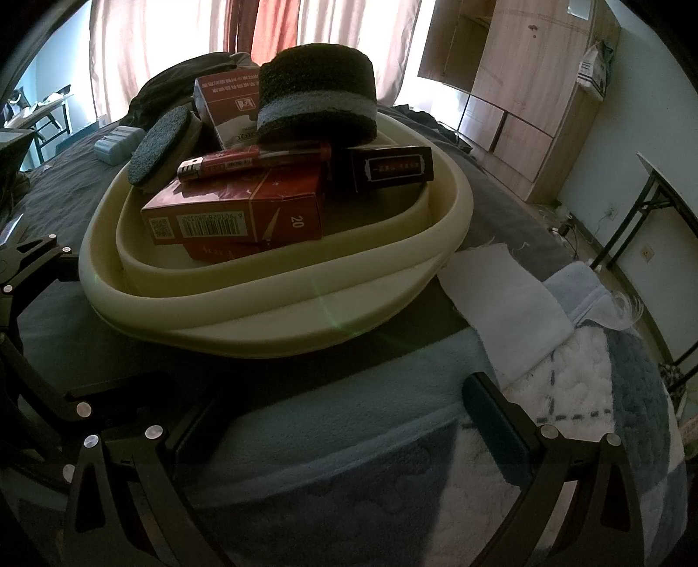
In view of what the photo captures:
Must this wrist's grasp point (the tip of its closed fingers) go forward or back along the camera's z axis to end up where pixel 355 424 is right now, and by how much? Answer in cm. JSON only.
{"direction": "back", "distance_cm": 3.5}

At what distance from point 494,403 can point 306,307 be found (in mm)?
72

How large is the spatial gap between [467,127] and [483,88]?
0.334 m

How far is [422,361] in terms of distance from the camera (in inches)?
4.47

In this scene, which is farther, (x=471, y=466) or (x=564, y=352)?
(x=564, y=352)

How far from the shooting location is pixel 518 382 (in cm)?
10.9

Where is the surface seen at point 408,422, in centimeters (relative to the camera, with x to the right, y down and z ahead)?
(2.2, 4.8, 9.6)

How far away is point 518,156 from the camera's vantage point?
1.249 m

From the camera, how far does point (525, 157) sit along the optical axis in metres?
1.199

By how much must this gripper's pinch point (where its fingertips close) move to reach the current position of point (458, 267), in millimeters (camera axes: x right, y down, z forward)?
(62, -55, 20)

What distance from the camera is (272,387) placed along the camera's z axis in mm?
102

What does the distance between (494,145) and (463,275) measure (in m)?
1.798

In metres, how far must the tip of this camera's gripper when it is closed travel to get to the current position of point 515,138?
1.784

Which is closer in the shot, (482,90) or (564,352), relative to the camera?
(564,352)

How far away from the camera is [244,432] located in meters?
0.088

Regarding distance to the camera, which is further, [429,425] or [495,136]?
[495,136]

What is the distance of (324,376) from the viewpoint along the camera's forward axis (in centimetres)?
10.7

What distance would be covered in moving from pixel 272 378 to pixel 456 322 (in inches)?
3.54

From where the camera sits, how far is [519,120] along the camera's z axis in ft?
3.672

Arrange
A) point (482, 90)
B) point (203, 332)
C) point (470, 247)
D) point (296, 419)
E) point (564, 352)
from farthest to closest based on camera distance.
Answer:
point (482, 90), point (470, 247), point (564, 352), point (296, 419), point (203, 332)

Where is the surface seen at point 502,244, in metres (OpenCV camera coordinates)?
(0.107, -0.039, 0.168)

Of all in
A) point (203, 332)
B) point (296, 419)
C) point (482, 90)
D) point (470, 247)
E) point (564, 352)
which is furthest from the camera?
point (482, 90)

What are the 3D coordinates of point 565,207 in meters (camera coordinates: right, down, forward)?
(1.451, -0.618, 1.328)

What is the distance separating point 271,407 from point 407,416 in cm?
5.3

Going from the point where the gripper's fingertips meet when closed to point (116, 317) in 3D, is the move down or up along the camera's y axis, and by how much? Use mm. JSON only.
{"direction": "up", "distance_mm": 30}

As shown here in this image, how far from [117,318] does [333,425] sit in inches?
3.44

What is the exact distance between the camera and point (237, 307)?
2.97 inches
